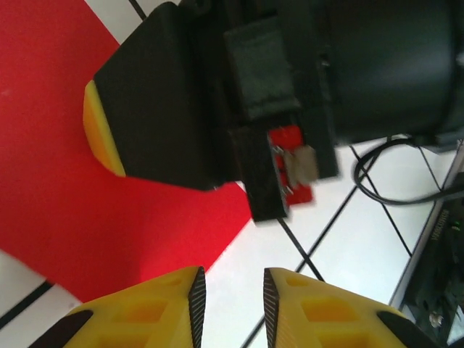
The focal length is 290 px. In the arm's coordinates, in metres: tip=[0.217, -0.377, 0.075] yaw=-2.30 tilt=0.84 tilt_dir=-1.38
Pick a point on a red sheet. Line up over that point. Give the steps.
Red sheet: pixel (98, 232)
Going straight down, the gripper lands at: (165, 261)
Offset right in the image ≈ -0.032 m
Offset up in the image ≈ 0.015 m
Image right, in the arm's axes = (cos(yaw), sin(yaw)) = (cos(-2.30), sin(-2.30)) = (-0.666, -0.746)
Image up, in the arm's axes = (-sin(yaw), cos(yaw)) = (0.746, -0.666)
Move = offset right × image right + offset up × image up = -0.032 × (-0.666, -0.746) + 0.015 × (0.746, -0.666) = (0.033, 0.014) m
Goal = tip + move = (0.217, -0.377) + (0.033, 0.014) = (0.250, -0.363) m
Length of the move = √(0.033² + 0.014²) = 0.036 m
Lined up already (within 0.02 m)? 0.036 ≥ 0.02, so no
